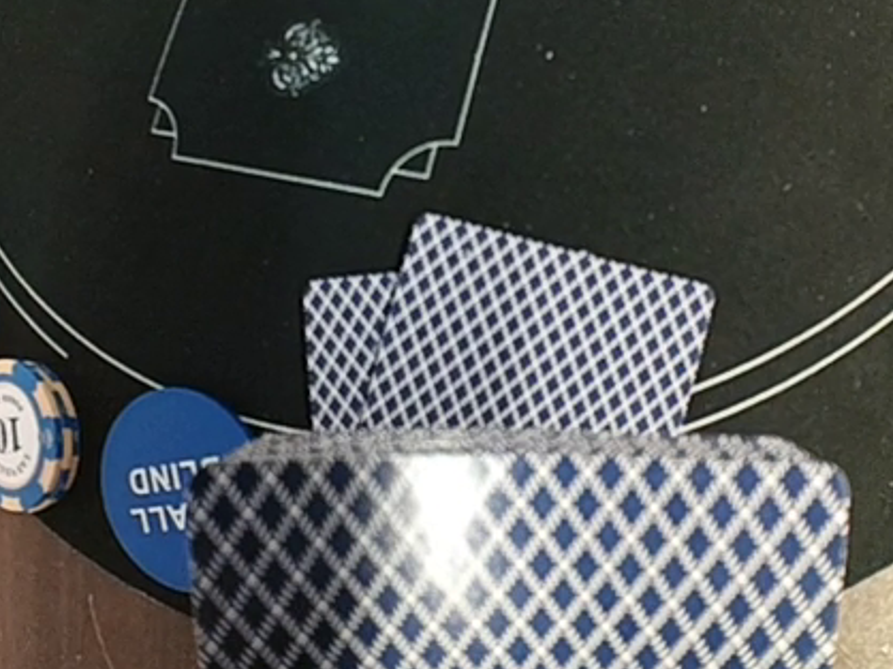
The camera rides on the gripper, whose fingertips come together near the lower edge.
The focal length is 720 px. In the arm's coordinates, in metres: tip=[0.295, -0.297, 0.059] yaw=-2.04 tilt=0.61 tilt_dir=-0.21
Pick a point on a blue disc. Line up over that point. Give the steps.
Blue disc: at (171, 430)
Going straight down, the gripper lands at: (517, 642)
Error right in the image ≈ -0.088 m
Error up in the image ≈ 0.025 m
Image right, in the arm's axes = (cos(yaw), sin(yaw)) = (cos(-2.04), sin(-2.04)) = (-0.452, -0.892)
Image up, in the arm's axes = (-sin(yaw), cos(yaw)) = (0.892, -0.452)
Move = error right × image right + error up × image up = -0.088 × (-0.452, -0.892) + 0.025 × (0.892, -0.452) = (0.062, 0.067) m
New position = tip + move = (0.295, -0.297) + (0.062, 0.067) = (0.357, -0.230) m
Distance to move = √(0.062² + 0.067²) = 0.091 m
Lined up before the move (within 0.02 m)? 0.091 ≥ 0.02, so no
